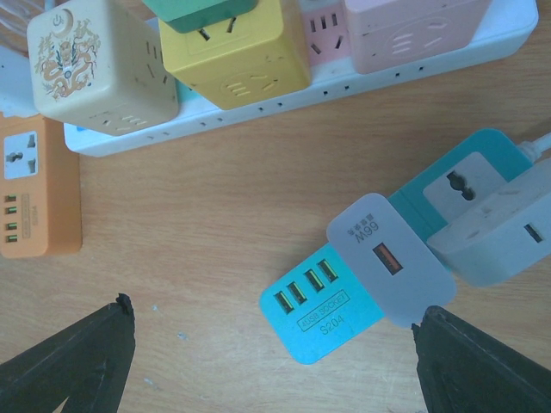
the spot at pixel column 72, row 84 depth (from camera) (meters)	0.17
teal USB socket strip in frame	YES
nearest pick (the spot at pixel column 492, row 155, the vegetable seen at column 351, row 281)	vegetable not found
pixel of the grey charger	column 392, row 262
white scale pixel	not found
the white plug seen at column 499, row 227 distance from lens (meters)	0.11
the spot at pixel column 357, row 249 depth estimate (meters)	0.13
